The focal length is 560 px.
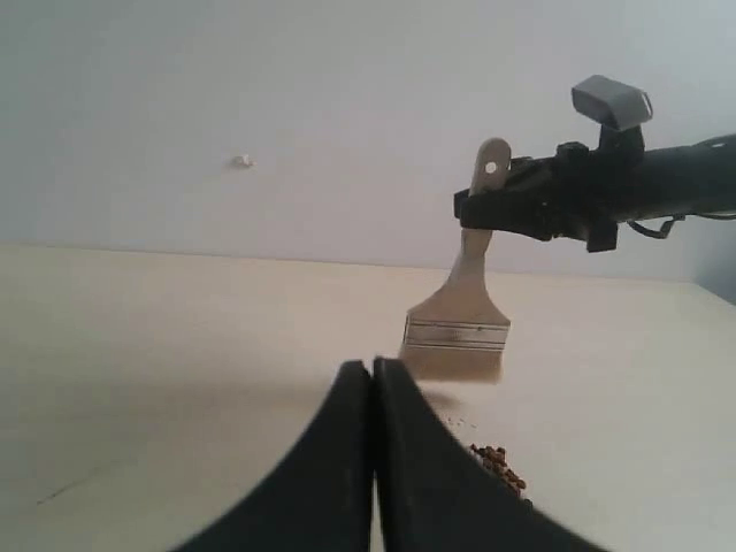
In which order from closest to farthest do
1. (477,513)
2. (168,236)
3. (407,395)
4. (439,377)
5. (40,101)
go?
(477,513) → (407,395) → (439,377) → (40,101) → (168,236)

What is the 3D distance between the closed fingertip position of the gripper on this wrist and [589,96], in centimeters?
32.2

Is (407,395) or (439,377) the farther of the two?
(439,377)

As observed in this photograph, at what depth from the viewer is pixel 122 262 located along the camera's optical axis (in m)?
0.660

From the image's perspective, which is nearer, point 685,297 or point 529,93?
point 529,93

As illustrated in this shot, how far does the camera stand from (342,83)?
687 millimetres

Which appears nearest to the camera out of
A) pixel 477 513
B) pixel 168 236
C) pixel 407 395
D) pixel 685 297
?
pixel 477 513

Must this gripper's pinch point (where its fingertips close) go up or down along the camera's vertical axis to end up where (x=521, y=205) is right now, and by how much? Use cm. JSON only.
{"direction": "up", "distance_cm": 6.5}

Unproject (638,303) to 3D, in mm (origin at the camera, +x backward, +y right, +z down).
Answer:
(-904, 432, 83)

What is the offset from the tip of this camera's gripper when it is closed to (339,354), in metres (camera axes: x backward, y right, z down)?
(-0.440, -0.027, 0.071)

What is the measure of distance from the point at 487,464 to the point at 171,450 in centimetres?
23.7

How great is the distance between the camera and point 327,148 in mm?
716

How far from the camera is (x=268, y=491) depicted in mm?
71

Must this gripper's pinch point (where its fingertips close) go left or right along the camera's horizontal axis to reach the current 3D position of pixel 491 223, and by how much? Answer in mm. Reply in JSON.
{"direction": "right", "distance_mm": 93}

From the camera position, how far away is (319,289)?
71.0 cm

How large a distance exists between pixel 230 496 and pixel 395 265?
491 millimetres

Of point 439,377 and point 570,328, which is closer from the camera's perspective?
point 439,377

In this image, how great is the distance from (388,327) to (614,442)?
0.256 m

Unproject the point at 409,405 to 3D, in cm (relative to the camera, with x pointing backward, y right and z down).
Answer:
(-9.6, 0.7, 2.6)

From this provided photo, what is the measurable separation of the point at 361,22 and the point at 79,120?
1.083ft

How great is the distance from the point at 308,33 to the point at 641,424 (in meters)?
0.543

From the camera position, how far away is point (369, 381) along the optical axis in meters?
0.105

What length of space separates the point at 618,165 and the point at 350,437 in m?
0.358

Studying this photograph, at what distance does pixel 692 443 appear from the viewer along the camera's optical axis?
0.553m

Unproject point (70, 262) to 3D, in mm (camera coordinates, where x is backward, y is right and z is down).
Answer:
(-632, -327, 14)

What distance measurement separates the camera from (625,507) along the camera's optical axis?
447 millimetres

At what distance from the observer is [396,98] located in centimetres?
71.8
